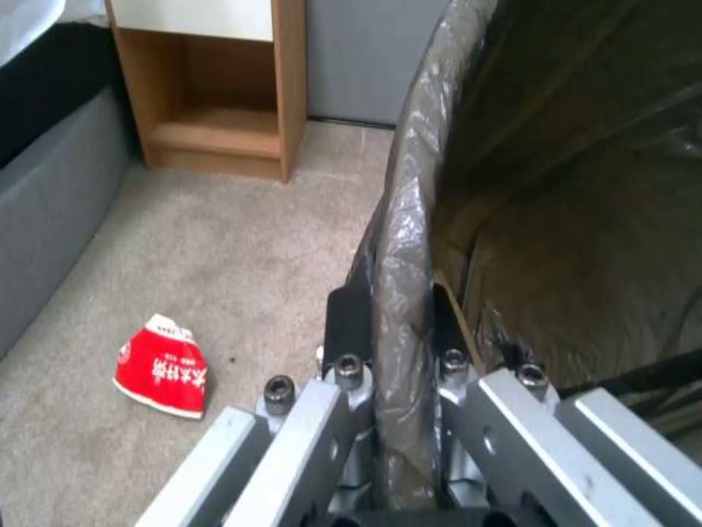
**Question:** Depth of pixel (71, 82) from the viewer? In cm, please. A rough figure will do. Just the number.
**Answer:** 73

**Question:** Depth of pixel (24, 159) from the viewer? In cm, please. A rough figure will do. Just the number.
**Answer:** 64

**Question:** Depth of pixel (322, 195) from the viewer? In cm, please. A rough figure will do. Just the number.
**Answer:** 96

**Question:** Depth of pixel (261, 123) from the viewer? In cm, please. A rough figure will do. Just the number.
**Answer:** 106

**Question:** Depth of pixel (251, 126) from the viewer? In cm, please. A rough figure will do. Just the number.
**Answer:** 104

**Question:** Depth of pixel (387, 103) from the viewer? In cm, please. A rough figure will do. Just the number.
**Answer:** 116

